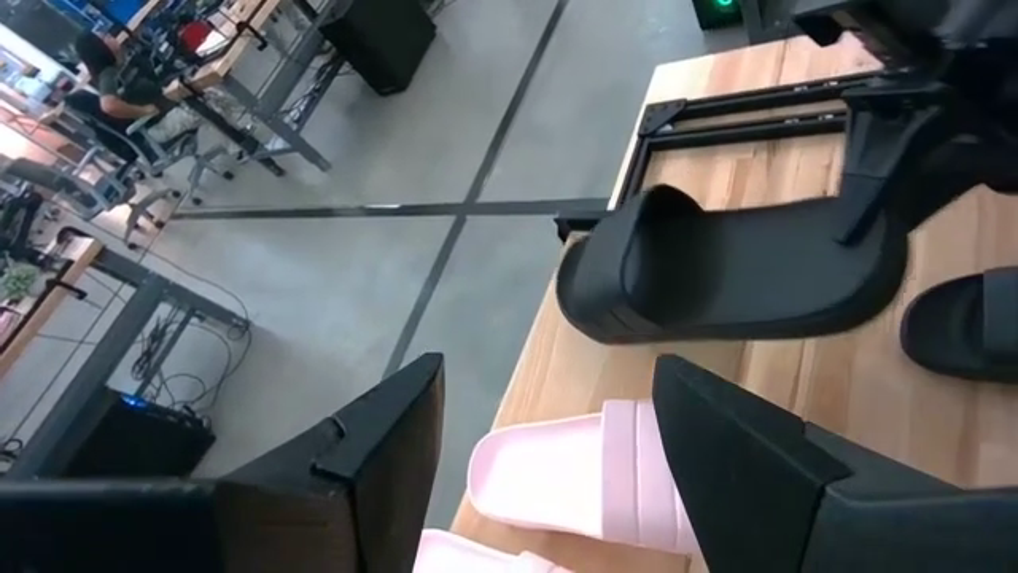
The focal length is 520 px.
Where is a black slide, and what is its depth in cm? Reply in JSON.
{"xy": [679, 272], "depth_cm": 31.8}
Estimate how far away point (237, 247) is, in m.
3.502
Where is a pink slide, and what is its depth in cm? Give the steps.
Position in the image: (570, 475)
Edge pixels: (579, 533), (598, 414)
Apparent size = √((598 - 579)² + (533 - 414)²) = 121 px
Real size ≈ 9.5 cm
Distance = focal length × real size / apparent size = 520 × 9.5 / 121 = 40.8 cm
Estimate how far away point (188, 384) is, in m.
2.794
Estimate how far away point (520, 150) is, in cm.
242.5
